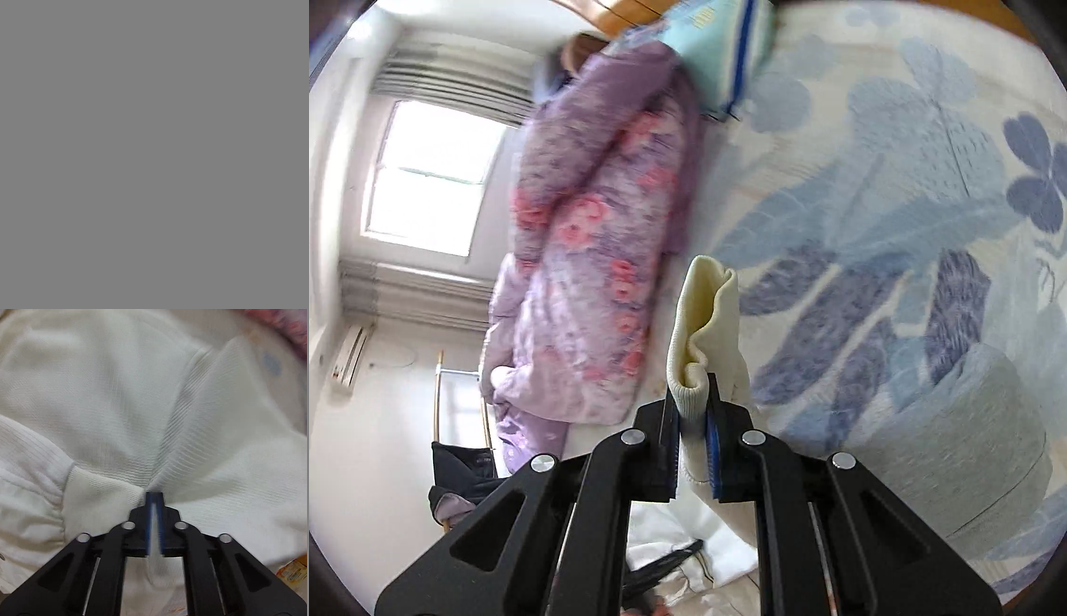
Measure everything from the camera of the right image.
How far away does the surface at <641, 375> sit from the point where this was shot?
55.7 centimetres

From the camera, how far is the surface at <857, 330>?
27.1 centimetres

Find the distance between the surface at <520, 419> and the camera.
91.5 centimetres

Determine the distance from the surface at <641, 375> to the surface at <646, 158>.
40.3 centimetres

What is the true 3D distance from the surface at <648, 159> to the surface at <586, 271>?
21.9 centimetres

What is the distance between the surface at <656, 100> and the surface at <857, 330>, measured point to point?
51.2 centimetres

